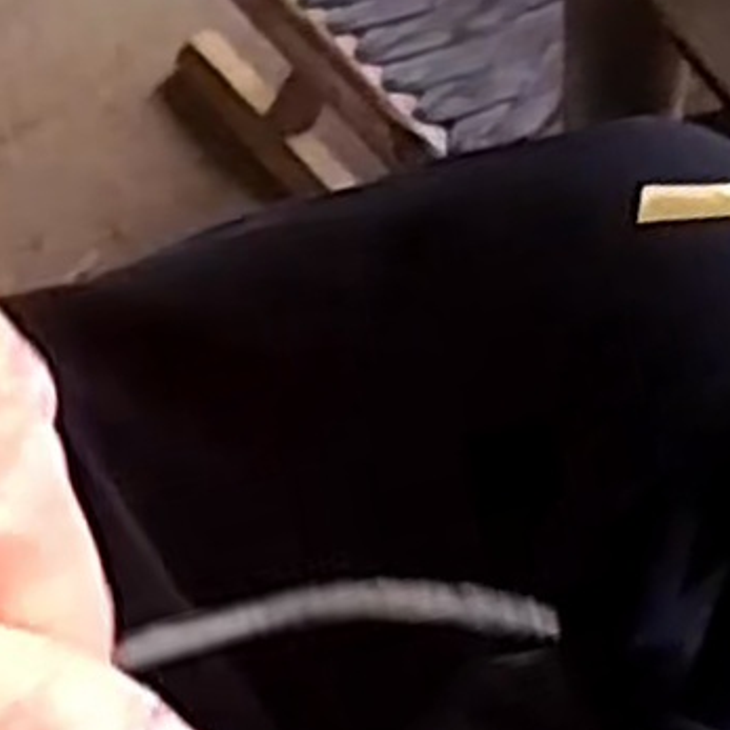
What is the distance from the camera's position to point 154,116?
1.057 meters

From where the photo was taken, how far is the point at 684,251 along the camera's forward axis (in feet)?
1.554

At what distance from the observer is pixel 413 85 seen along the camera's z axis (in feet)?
2.419

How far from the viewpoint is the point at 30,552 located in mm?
158

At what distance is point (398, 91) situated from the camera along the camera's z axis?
0.737 meters

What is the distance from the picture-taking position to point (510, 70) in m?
0.743

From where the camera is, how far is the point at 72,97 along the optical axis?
1.061m

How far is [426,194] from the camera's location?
0.497 metres

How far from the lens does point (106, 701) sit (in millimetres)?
158
